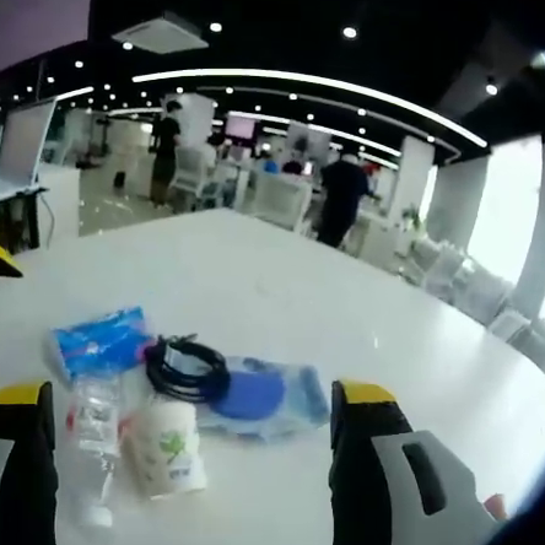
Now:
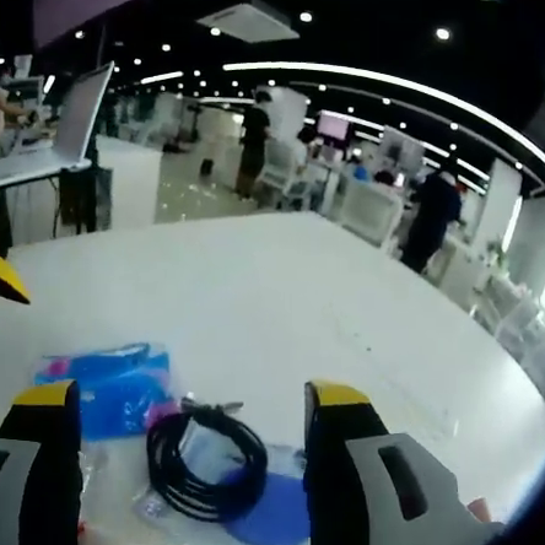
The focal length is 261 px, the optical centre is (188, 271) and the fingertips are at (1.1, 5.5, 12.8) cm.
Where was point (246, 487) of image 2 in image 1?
[218, 377]
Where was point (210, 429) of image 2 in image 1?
[181, 351]
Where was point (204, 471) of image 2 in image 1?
[188, 372]
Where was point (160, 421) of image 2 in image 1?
[148, 351]
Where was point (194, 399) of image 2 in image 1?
[164, 334]
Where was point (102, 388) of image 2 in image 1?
[104, 336]
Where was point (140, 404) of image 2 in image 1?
[131, 346]
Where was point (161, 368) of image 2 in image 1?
[138, 318]
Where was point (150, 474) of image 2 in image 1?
[152, 383]
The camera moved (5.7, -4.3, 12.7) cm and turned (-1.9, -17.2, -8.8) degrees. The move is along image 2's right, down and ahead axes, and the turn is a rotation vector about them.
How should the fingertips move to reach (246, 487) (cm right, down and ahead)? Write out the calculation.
In image 1: (218, 377)
Lens distortion: too large to triangulate
Estimated depth ~ 15.0 cm
Right of the camera ~ 4.6 cm
Down from the camera ~ 17.1 cm
From the fingertips = (right, down, depth) - fingertips = (4.6, 17.1, 15.0) - (1.1, 5.5, 12.8) = (3.5, 11.6, 2.2) cm
Between the fingers? no
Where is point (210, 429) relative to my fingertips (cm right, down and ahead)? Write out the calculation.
In image 1: (181, 351)
Lens distortion: too large to triangulate
Estimated depth ~ 21.0 cm
Right of the camera ~ 2.1 cm
Down from the camera ~ 14.6 cm
From the fingertips = (right, down, depth) - fingertips = (2.1, 14.6, 21.0) - (1.1, 5.5, 12.8) = (1.0, 9.1, 8.2) cm
Between the fingers? no
